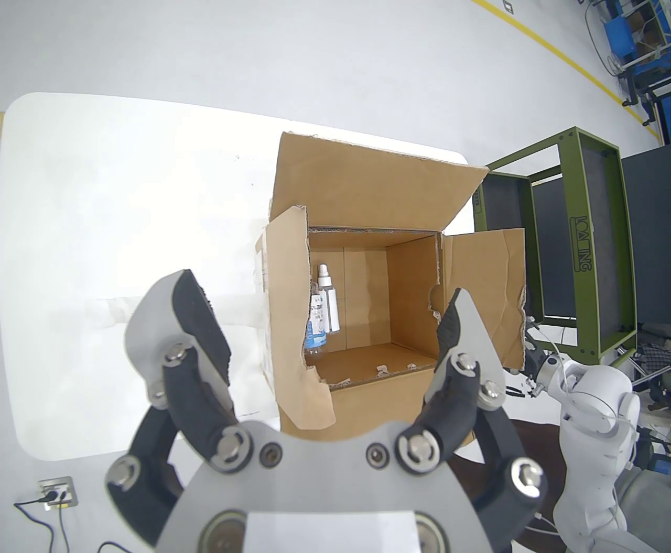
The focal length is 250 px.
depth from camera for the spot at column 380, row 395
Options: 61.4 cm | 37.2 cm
37.2 cm
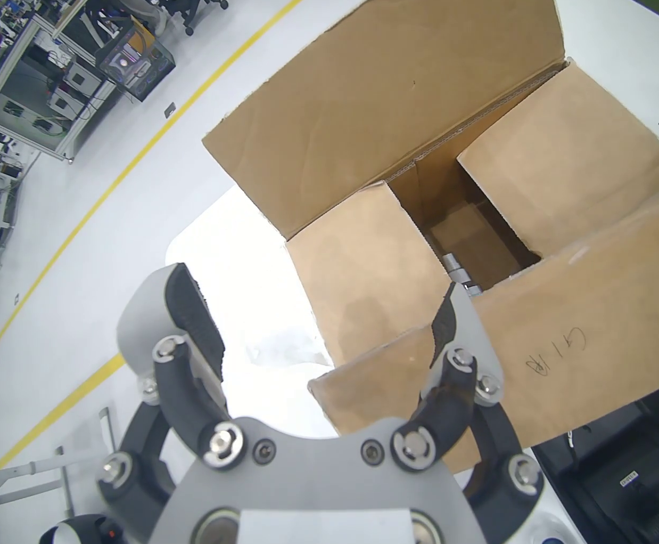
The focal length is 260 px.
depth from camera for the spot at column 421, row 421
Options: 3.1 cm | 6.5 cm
6.5 cm
